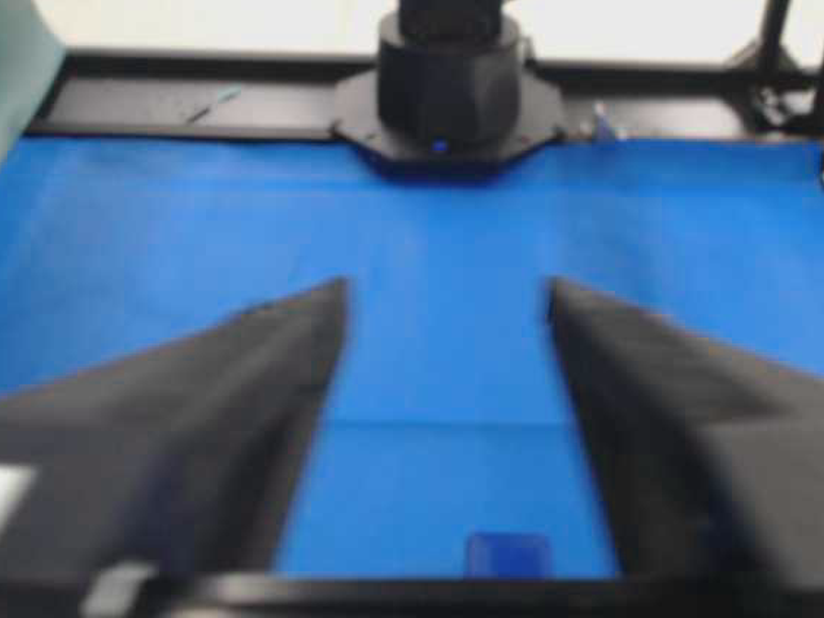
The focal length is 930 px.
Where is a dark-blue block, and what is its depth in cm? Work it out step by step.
Pixel: (510, 555)
Opposite edges: (466, 555), (550, 555)
Size in pixels = 550 - 466 = 84 px
Physical size ≈ 3.5 cm
Depth = focal length · physical size / size in pixels = 930 · 3.5 / 84 = 38.8 cm
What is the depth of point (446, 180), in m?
0.74
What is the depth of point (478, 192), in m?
0.73
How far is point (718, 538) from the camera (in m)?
0.09
